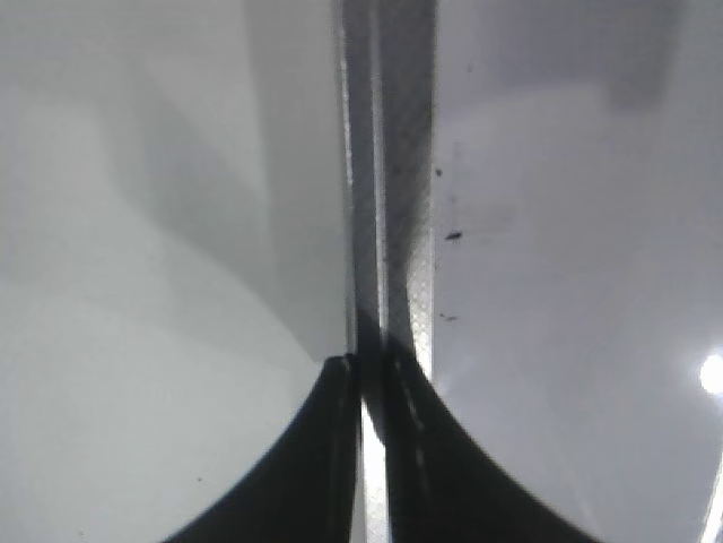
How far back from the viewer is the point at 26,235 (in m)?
0.12

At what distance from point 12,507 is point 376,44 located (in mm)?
160

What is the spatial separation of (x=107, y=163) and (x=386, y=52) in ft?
0.21

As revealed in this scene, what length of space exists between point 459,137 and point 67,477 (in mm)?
137

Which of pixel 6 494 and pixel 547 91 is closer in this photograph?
pixel 547 91

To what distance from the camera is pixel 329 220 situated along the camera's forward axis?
121 mm

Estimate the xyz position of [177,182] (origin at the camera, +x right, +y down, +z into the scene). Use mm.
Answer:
(-41, -16, 123)

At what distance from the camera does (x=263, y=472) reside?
7.6 cm

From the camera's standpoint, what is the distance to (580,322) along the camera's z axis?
0.433 feet

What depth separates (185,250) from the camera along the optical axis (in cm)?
12.9

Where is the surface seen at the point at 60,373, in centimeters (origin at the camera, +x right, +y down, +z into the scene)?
(-7.5, 3.0, 13.9)

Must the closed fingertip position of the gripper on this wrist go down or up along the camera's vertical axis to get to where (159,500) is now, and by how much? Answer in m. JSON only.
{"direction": "down", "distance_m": 0.034}

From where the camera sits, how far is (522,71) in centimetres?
10.6

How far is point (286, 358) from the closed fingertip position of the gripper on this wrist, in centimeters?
3.2

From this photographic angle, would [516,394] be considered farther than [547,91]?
Yes

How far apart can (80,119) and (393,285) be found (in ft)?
0.24

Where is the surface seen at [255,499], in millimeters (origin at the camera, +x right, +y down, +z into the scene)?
(-13, 30, 69)

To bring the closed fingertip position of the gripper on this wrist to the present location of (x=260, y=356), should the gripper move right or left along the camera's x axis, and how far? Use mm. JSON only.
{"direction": "left", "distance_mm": 28}

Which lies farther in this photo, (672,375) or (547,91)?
(672,375)

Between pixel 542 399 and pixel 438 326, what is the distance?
0.04 m

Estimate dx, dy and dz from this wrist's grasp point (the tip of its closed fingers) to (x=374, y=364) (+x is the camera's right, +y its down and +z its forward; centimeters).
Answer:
(0.0, -1.0, 0.5)

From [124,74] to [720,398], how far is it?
166mm

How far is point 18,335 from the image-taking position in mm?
135

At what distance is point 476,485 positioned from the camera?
0.07 meters

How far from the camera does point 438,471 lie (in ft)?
0.25
